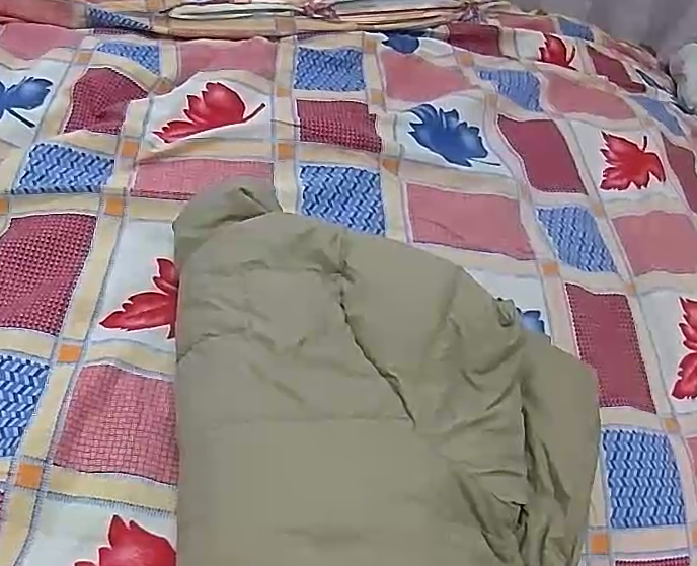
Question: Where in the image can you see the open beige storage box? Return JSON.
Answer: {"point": null}

Question: Distance of the spot at (544, 487) from camera < 90 centimetres? Return JSON.
Answer: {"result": true}

Question: From where the camera sits, does the spot at (660, 281) lie nearer than the spot at (459, 376)? Return JSON.
Answer: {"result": false}

Question: The khaki padded garment @ (360, 430): less than 20 centimetres from camera? Return JSON.
Answer: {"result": false}

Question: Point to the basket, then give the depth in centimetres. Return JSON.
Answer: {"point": null, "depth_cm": null}

